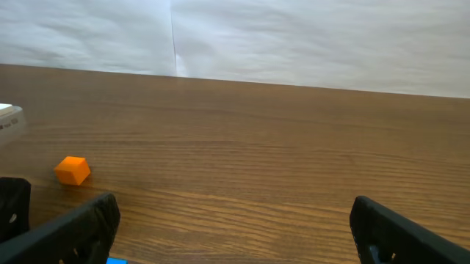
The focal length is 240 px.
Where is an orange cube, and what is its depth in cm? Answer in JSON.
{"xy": [73, 171], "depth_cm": 31.1}
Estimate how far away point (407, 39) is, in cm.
52.9
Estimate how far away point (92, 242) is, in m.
0.084
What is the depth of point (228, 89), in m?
0.582
